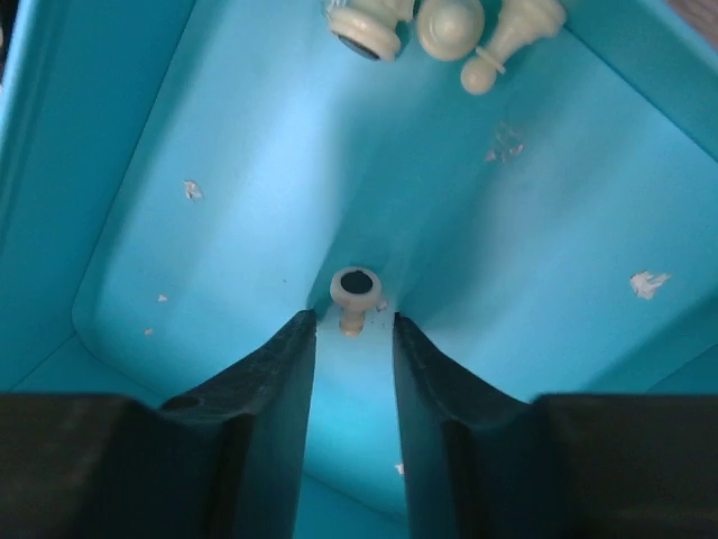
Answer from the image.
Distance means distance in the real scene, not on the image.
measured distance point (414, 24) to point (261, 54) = 4.0 cm
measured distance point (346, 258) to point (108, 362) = 11.0 cm
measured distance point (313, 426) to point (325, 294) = 6.4 cm
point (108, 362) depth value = 17.5 cm
